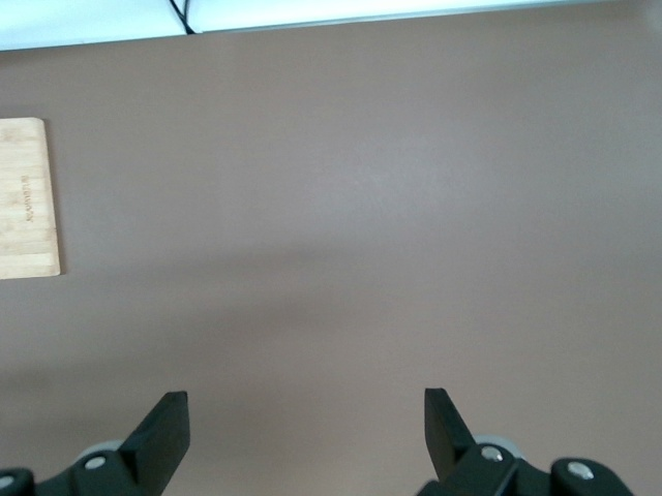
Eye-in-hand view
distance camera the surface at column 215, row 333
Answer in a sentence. From where the picture was taken, the surface at column 215, row 333 is about 639 millimetres away.
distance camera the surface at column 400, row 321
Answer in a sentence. From where the picture was taken, the surface at column 400, row 321 is about 639 millimetres away.
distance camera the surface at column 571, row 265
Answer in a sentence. From where the picture was taken, the surface at column 571, row 265 is about 631 millimetres away.
